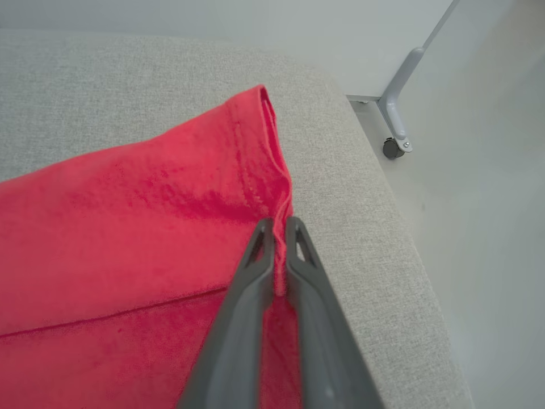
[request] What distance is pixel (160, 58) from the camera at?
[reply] 0.283 m
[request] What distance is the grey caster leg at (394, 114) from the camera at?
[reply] 0.820 m
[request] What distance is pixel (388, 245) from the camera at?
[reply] 0.244 m
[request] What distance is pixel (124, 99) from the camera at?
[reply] 0.240 m
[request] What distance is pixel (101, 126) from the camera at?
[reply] 0.220 m
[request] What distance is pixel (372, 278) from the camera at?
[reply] 0.222 m
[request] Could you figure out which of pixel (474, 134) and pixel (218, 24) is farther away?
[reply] pixel (474, 134)
